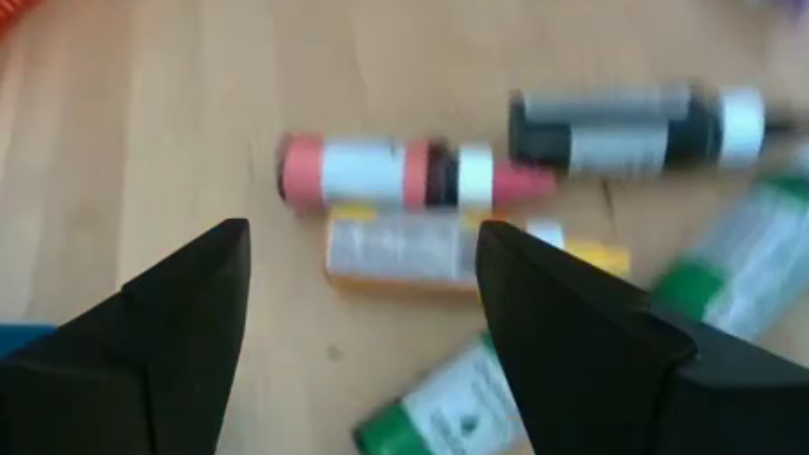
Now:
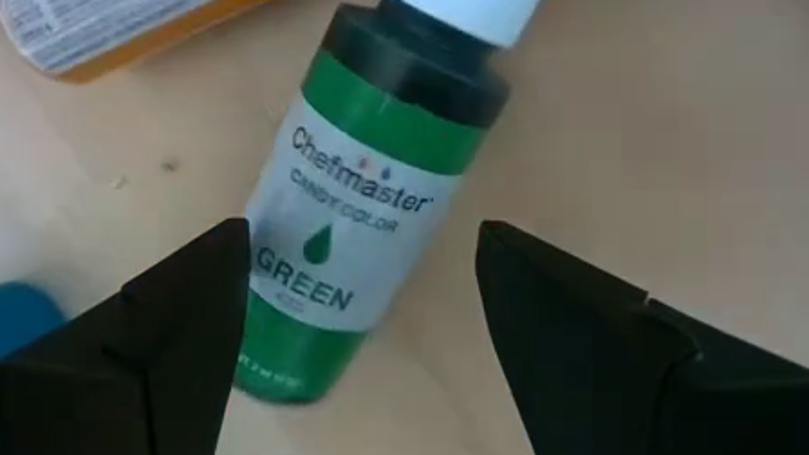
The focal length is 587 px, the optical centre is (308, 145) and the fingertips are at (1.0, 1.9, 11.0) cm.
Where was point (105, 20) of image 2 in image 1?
[384, 270]
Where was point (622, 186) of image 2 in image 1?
out of view
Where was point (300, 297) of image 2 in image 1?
[448, 449]
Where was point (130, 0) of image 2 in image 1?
[403, 268]
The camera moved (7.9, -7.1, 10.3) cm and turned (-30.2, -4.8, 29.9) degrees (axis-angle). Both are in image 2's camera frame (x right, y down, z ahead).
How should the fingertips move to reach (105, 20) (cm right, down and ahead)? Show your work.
Same point in image 1: (384, 270)
Lens distortion: small
With the camera's turn undone = (384, 270) rotated by (30.2, 4.8, -29.9) degrees = (410, -107)
Disparity in x = 410 − 105 = 305 px
Pixels from centre = 410 − 308 = 102 px
Depth = (focal length × move right − pixels from centre × move ahead) ÷ disparity = (587 × 7.9 − 102 × 10.3) ÷ 305 = (4637.3 − 1050.6) ÷ 305 = 3586.7 ÷ 305 = 11.8 cm
Right of the camera = (x − centre x) × depth ÷ focal length = (105 − 308) × 11.8 ÷ 587 = -4.1 cm
Down from the camera = (y − centre y) × depth ÷ focal length = (20 − 145) × 11.8 ÷ 587 = -2.5 cm
From the fingertips = (right, down, depth) − fingertips = (-4.1, -2.5, 11.8) − (1.0, 1.9, 11.0) = (-5.1, -4.4, 0.8) cm
Between the fingers? no
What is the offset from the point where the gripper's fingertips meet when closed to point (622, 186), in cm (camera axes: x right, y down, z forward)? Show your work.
Same point in image 1: out of view, so can't triangulate
Depth by eye ≈ 11.3 cm
Right of the camera = (x − centre x) × depth ÷ focal length = (622 − 308) × 11.3 ÷ 587 = 6.0 cm
Down from the camera = (y − centre y) × depth ÷ focal length = (186 − 145) × 11.3 ÷ 587 = 0.8 cm
From the fingertips = (right, down, depth) − fingertips = (6.0, 0.8, 11.3) − (1.0, 1.9, 11.0) = (5.0, -1.1, 0.3) cm
Between the fingers? no
